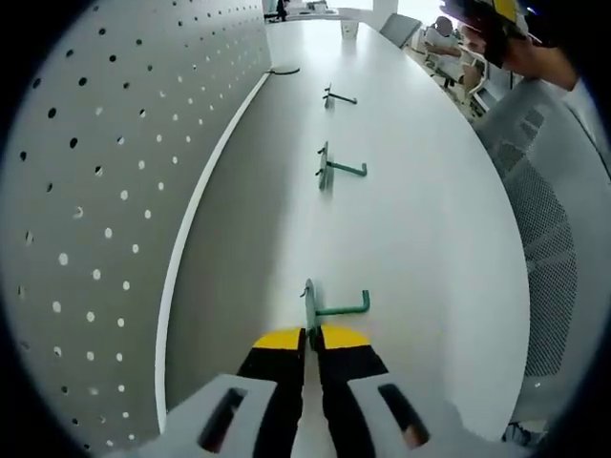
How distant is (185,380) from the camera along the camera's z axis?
4.09 inches

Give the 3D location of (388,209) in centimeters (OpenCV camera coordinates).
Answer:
(6.5, -2.0, 15.6)

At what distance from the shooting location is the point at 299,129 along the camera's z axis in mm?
203

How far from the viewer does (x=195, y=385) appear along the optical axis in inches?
4.04

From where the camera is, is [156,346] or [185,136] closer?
[156,346]

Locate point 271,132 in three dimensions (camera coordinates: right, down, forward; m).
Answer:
(-0.041, -0.114, 0.204)

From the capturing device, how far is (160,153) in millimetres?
112

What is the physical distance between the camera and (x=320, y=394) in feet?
0.335

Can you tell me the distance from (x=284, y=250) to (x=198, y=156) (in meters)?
0.122

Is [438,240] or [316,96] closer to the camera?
[438,240]

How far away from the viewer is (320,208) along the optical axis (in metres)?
0.159

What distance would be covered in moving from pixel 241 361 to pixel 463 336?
6.58 inches

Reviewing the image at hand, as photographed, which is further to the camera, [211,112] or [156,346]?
[211,112]

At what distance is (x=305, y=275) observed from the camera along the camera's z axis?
0.138 m

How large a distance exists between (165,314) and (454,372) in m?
0.233

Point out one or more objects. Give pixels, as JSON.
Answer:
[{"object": "upright perforated mounting plate", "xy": [105, 219]}, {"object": "board", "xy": [95, 191]}]

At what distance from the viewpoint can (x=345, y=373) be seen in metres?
0.062

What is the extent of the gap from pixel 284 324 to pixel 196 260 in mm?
87
